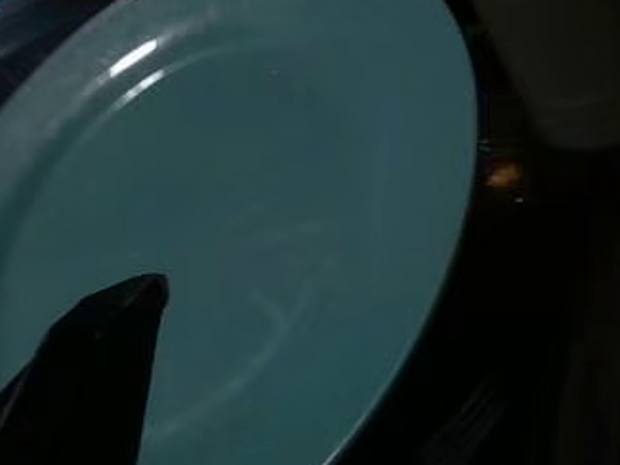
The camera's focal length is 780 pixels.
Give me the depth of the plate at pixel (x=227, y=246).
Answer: Around 22.0cm.
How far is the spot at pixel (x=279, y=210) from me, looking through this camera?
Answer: Roughly 21.4cm.
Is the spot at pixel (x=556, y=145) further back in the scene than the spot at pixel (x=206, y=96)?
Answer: Yep.
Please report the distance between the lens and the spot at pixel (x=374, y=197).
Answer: It's 19.0cm away.
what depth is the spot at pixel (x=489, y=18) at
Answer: It's roughly 38.3cm from the lens.
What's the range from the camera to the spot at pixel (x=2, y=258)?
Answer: The spot at pixel (x=2, y=258) sits about 28.3cm away.
